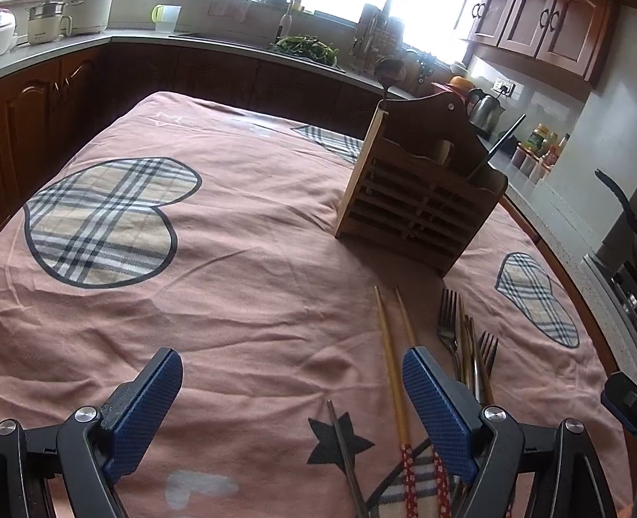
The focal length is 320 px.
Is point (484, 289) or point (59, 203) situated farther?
point (484, 289)

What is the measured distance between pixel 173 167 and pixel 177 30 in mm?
1680

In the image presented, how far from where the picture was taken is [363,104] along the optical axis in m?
1.249

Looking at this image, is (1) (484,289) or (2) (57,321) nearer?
(2) (57,321)

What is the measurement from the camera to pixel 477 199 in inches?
11.21

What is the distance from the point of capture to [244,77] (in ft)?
3.726

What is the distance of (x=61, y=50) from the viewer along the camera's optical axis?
63.1 centimetres

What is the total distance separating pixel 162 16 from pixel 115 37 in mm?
340

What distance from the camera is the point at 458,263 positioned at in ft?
1.266

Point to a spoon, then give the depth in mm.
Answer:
(387, 74), 269 mm

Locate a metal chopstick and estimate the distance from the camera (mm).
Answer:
(353, 482), 151 mm

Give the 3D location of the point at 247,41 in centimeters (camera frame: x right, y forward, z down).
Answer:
(-36.5, 142.6, -121.4)

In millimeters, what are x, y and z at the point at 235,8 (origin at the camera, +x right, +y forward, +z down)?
(-415, 1293, -1384)

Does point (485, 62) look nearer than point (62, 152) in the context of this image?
No

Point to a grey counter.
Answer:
(23, 56)

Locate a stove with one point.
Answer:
[630, 297]

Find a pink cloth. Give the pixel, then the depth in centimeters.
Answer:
(227, 276), 23.5 centimeters

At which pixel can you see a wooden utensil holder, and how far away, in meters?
[416, 204], 0.299 meters

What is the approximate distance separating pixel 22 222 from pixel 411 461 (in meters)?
0.365

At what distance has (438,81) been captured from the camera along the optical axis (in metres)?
1.587

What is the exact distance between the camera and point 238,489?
0.424 feet

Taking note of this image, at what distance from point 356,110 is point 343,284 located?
1.204 meters

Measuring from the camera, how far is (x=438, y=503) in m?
0.153
